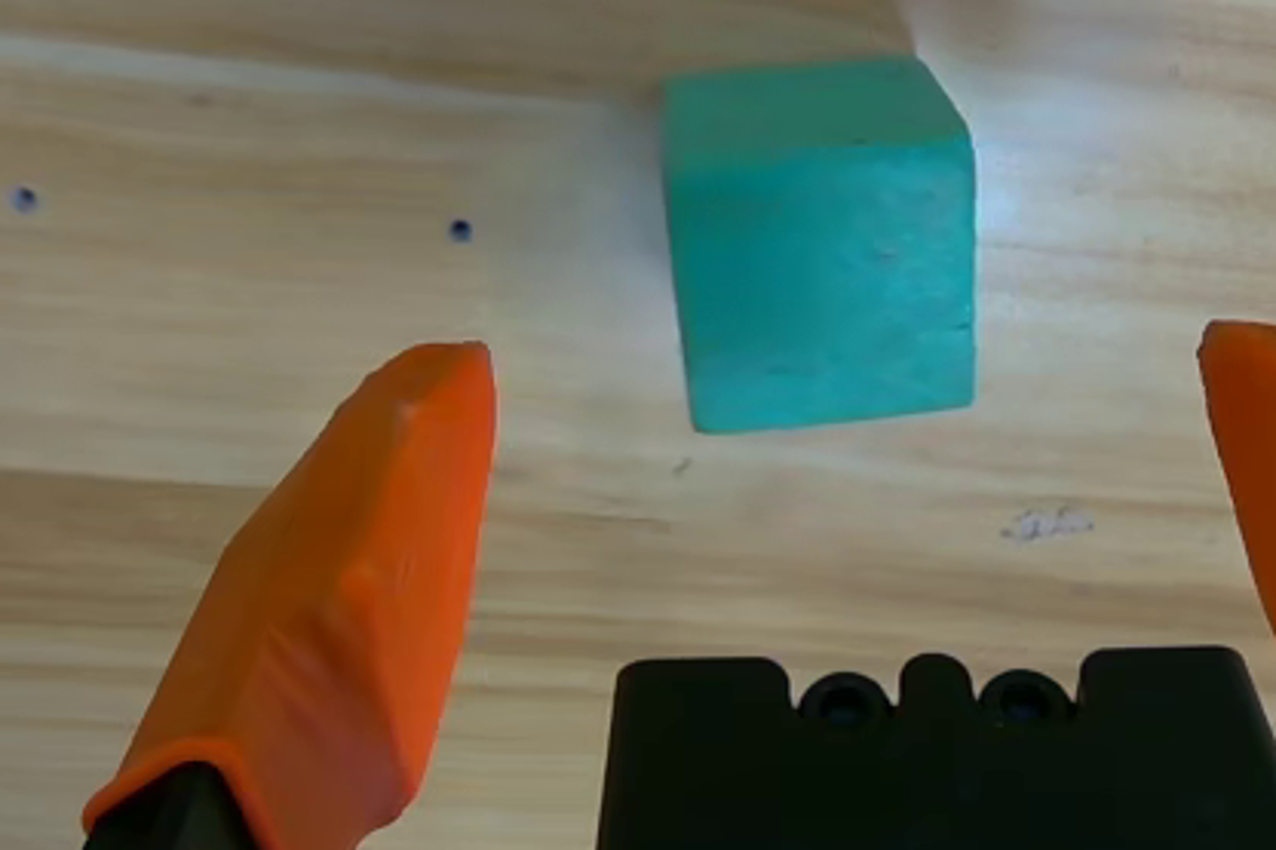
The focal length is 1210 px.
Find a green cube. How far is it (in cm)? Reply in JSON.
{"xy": [820, 179], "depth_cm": 15.4}
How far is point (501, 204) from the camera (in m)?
0.194
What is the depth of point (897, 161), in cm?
15.3
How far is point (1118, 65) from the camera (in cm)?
19.2
